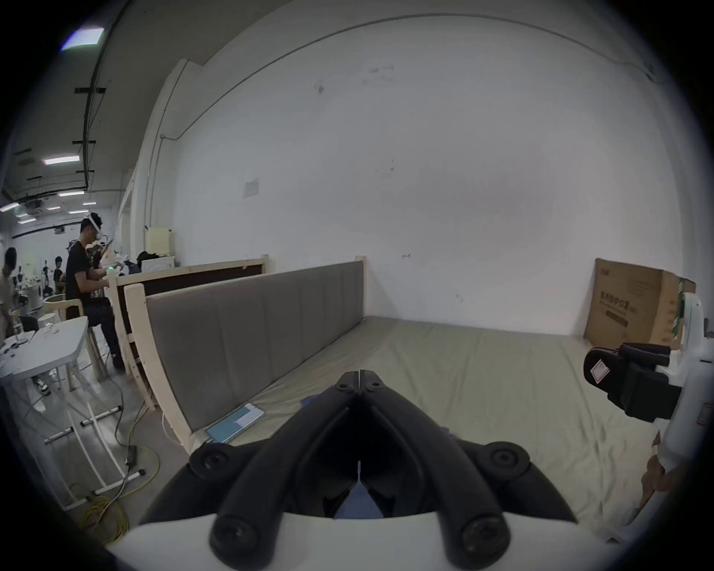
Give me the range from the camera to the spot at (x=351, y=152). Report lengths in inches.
49.3 inches
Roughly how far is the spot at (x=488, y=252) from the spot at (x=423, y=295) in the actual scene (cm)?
46.7 centimetres
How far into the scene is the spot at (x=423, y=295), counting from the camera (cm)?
123.7 centimetres
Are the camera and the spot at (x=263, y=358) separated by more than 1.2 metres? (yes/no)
no
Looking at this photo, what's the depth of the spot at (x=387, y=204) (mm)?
1227 millimetres
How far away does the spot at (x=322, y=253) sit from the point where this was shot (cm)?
147.1 centimetres
